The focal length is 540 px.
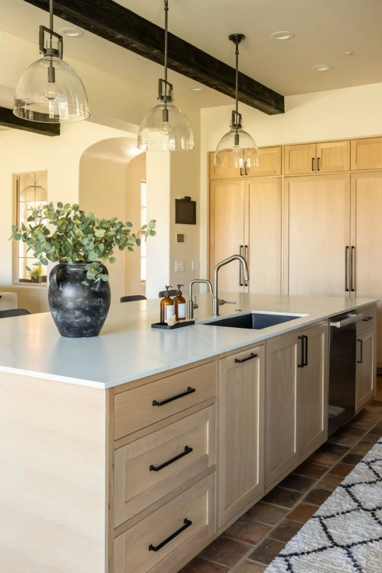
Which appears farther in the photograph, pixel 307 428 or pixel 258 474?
pixel 307 428

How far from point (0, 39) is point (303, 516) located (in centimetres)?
363

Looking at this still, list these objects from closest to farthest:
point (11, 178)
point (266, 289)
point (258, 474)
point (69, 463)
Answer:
point (69, 463), point (258, 474), point (266, 289), point (11, 178)

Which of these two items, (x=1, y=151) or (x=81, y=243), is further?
(x=1, y=151)

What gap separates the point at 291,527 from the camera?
2.37 m

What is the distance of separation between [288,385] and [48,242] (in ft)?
4.46

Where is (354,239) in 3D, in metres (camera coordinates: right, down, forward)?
(1.63, -0.47, 5.43)

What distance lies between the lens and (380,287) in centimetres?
531

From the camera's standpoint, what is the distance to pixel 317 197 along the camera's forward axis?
558 cm

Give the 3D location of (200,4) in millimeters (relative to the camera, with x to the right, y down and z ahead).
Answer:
(61, -1788, 3453)

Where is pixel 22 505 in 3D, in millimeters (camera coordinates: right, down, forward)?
(-529, 686, 1709)

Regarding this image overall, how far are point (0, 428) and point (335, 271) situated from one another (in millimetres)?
4362

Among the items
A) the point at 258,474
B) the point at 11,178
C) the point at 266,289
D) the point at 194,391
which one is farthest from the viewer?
the point at 11,178

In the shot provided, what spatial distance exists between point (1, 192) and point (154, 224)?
591 centimetres

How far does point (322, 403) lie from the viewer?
3203 millimetres

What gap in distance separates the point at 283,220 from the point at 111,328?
353 centimetres

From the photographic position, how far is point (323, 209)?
5555 millimetres

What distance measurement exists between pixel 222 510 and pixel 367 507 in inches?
32.2

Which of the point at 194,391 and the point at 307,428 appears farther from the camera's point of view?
the point at 307,428

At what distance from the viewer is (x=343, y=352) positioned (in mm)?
3469

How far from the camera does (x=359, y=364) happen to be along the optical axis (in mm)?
3783

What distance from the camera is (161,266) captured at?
5820 millimetres

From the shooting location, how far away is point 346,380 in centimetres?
356
